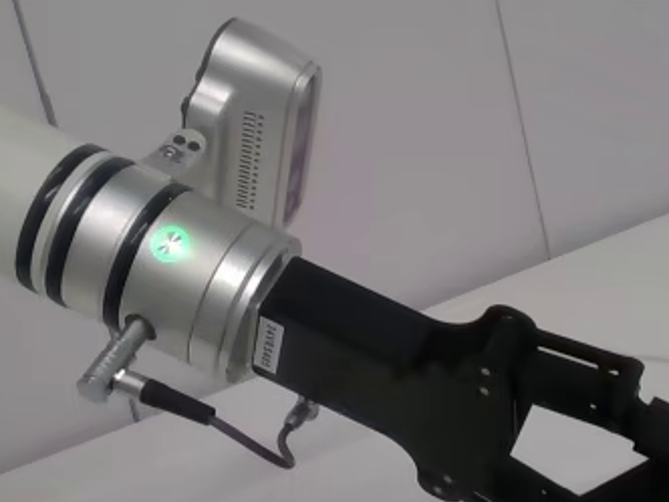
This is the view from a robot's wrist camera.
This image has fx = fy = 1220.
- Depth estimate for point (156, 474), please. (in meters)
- Looks like 0.706 meters.
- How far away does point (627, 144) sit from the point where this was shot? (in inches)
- 42.2 inches, roughly.
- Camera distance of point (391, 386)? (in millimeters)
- Depth: 405 millimeters.
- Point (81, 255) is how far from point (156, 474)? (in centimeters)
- Estimated: 31.0 centimeters.
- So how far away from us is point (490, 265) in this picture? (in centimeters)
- Around 100.8 centimeters.
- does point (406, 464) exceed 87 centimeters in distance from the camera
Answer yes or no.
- No.
